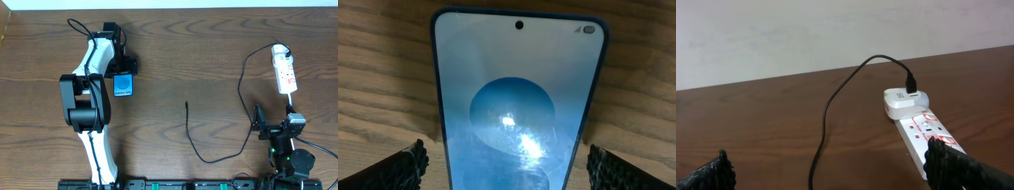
Q1. How deep is the socket near x=920, y=129 relative to the fingertips, in the gripper's pointing direction?
A1. about 7.2 inches

Q2. Estimate the left/right move needed to align the gripper with the socket near x=920, y=129.
A2. right by 6.0 inches

